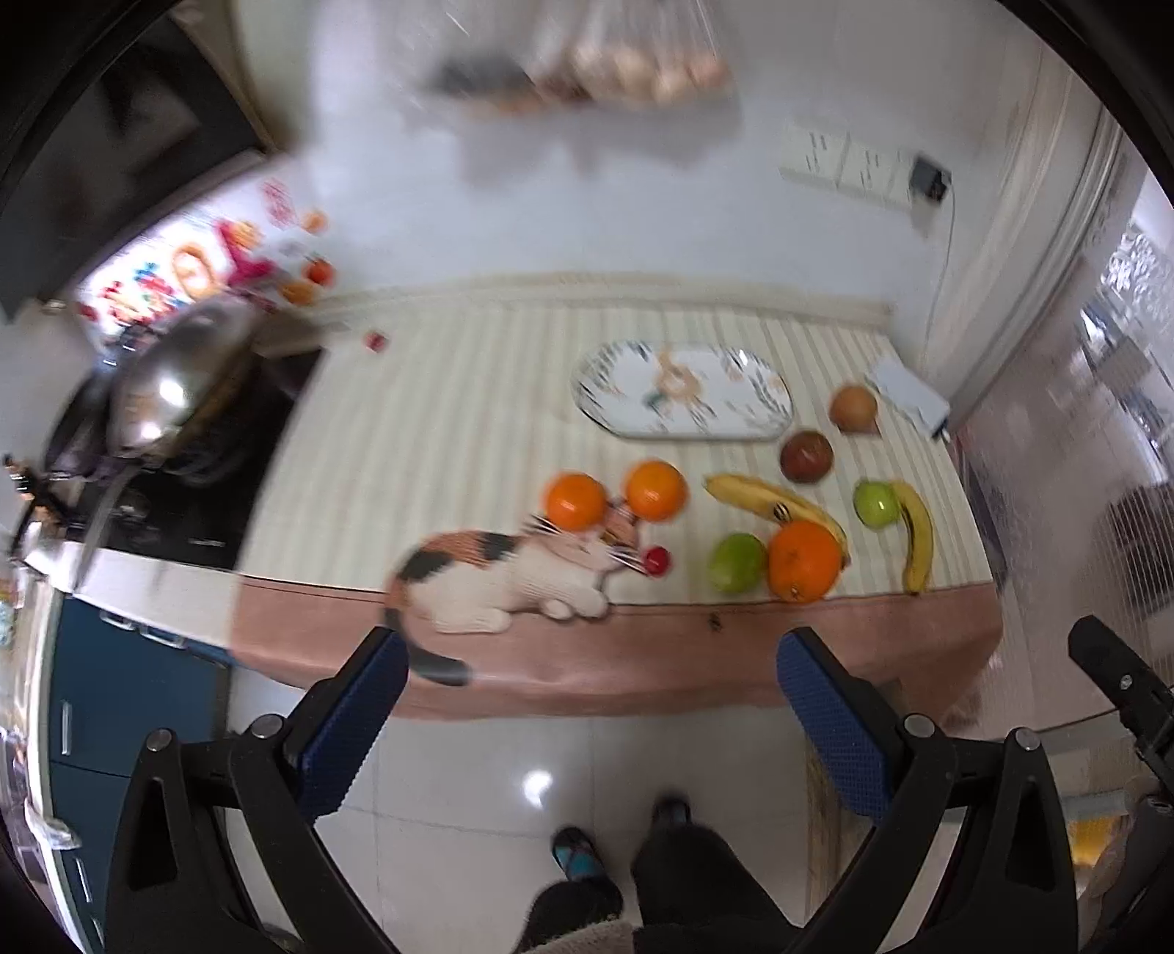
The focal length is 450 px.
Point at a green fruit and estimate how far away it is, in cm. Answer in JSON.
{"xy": [739, 558], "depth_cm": 41.8}
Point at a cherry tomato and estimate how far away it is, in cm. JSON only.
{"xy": [658, 561], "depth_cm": 44.8}
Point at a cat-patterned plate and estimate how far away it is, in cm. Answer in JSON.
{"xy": [637, 389], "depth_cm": 57.0}
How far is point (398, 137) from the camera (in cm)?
40.8
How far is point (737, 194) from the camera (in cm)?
50.0
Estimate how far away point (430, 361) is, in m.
0.613
